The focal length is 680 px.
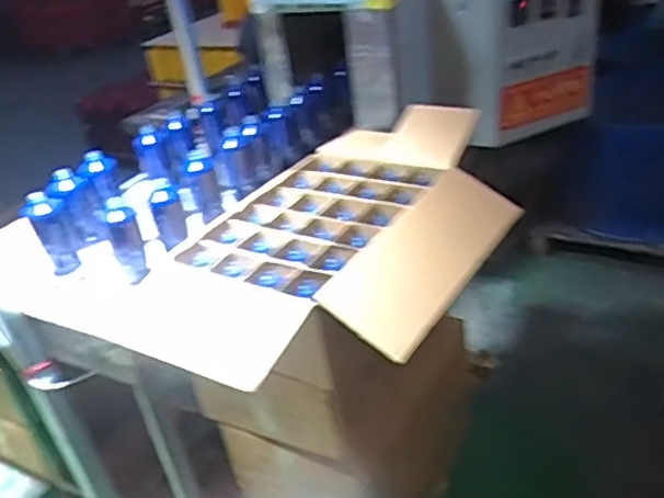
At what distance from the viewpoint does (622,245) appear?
7.947ft

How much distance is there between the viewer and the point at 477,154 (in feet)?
7.166

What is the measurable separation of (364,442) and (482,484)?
35.5cm

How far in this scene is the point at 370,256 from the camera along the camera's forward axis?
1246mm

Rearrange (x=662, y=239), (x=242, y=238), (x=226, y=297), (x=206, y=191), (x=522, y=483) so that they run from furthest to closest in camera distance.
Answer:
(x=662, y=239)
(x=522, y=483)
(x=206, y=191)
(x=242, y=238)
(x=226, y=297)

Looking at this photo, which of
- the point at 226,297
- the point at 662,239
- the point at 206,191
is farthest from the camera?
the point at 662,239

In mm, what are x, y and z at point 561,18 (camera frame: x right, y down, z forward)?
(629, -632, 1850)

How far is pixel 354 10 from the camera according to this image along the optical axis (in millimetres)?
1717

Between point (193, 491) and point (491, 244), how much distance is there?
33.09 inches

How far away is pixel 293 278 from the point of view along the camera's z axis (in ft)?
3.873

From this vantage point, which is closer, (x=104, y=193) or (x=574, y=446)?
(x=104, y=193)

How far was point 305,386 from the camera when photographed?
1.228 meters

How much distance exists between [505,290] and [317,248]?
1.323 metres

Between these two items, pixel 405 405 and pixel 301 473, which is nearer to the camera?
pixel 301 473

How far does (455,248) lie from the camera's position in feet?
4.142

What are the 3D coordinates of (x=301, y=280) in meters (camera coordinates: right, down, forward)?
(-0.052, 0.054, 1.172)

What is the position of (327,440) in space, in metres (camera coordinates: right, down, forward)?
(-0.009, 0.368, 1.300)

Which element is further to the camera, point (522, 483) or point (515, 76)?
point (515, 76)

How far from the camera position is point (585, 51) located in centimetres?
204.3

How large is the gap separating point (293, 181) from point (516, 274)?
1172 millimetres

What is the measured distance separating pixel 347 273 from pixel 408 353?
190 millimetres

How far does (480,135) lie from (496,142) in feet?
0.178

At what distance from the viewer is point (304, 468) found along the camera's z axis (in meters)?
1.355
